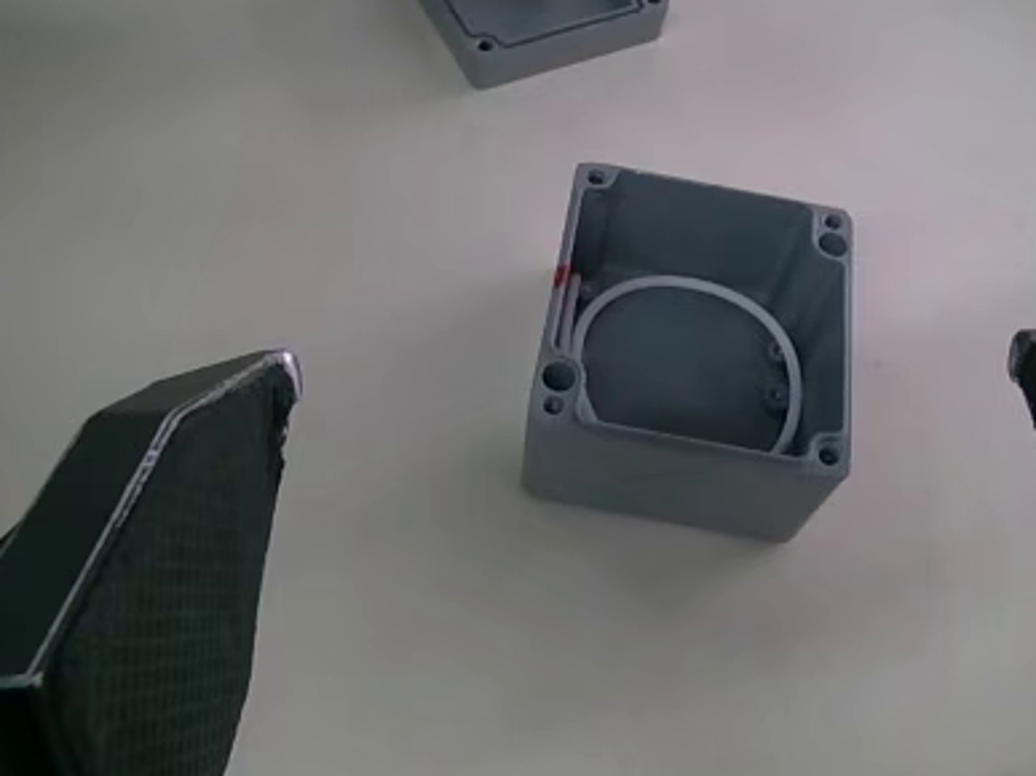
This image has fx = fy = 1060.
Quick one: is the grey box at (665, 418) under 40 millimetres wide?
No
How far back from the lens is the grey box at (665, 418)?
Looking through the camera, the grey box at (665, 418) is about 240 millimetres away.
